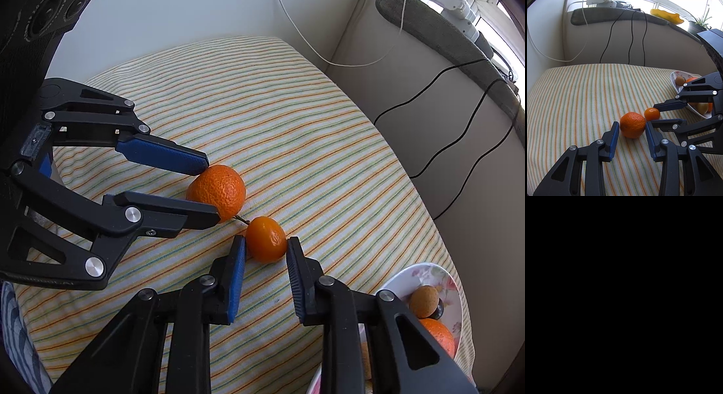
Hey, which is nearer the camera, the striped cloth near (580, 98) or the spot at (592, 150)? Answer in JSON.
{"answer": "spot at (592, 150)"}
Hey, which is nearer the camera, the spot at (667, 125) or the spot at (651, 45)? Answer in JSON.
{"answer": "spot at (667, 125)"}
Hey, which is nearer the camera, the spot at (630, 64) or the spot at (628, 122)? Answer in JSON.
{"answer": "spot at (628, 122)"}
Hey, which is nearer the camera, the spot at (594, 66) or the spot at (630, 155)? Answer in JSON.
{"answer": "spot at (630, 155)"}
